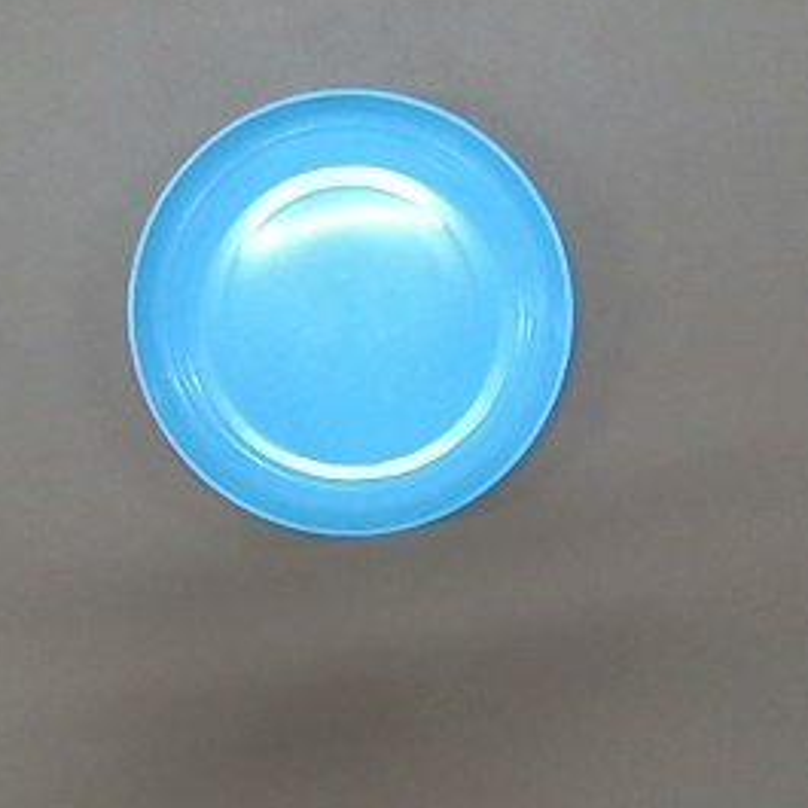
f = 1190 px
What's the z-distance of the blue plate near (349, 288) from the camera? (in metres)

The depth is 0.543m.

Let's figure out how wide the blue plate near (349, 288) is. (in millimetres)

196mm wide.

